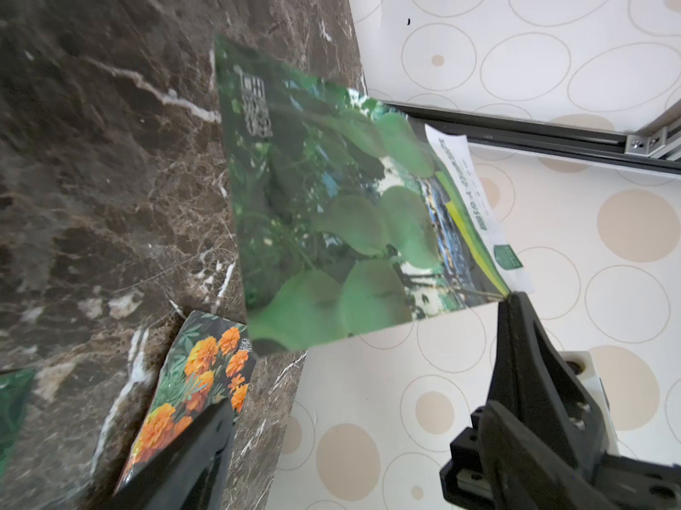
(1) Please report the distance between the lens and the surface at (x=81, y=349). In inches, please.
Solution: I'd say 5.1 in.
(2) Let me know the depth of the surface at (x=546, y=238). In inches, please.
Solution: The camera is 17.3 in from the surface at (x=546, y=238).
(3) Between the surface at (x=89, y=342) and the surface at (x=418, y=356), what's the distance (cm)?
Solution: About 41.8 cm, straight-line.
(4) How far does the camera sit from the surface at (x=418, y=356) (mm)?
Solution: About 455 mm.
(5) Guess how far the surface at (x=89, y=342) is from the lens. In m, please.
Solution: About 0.133 m.
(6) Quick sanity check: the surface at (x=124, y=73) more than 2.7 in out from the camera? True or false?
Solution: true
